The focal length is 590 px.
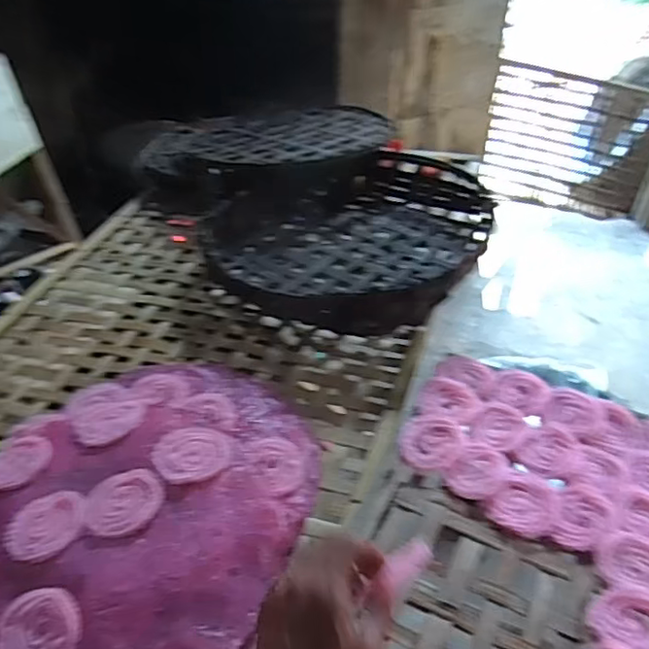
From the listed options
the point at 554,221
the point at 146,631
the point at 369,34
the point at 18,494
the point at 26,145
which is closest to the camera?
the point at 146,631

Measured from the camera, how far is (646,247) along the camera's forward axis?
2381mm

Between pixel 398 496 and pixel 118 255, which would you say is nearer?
pixel 398 496

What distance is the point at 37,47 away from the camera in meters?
2.368

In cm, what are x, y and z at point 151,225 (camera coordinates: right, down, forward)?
(-30.2, -16.9, 103.7)

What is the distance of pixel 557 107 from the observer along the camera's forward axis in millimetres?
2388

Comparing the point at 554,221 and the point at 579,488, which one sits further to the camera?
the point at 554,221

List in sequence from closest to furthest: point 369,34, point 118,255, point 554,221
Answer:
point 118,255 → point 369,34 → point 554,221

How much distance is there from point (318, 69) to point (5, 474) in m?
2.154

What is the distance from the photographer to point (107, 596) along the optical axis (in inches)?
19.99

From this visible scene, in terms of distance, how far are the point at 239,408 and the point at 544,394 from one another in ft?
1.213

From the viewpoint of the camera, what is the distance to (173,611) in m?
0.504

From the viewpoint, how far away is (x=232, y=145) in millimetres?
1114

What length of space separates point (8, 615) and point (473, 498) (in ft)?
1.489

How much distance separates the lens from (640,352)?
1.963 meters

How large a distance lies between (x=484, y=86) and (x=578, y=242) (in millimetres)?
740

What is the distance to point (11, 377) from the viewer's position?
30.15 inches

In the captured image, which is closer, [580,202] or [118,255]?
[118,255]

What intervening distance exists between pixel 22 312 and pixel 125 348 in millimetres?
190

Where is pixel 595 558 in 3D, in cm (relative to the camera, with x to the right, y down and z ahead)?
(26.2, 22.7, 55.4)

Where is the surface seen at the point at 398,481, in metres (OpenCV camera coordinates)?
(0.079, 0.168, 0.616)

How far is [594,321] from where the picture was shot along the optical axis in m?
2.028

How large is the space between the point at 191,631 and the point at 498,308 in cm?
182.5
